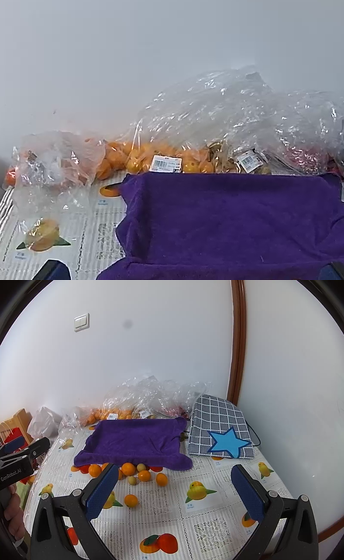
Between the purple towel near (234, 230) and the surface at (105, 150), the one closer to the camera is the purple towel near (234, 230).
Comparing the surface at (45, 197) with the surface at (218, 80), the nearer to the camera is the surface at (45, 197).
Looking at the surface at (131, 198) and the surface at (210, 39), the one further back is the surface at (210, 39).
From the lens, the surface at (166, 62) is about 23.8 inches away.
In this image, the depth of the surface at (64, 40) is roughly 22.1 inches.
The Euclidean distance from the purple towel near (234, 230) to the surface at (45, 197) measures 12.4 inches.
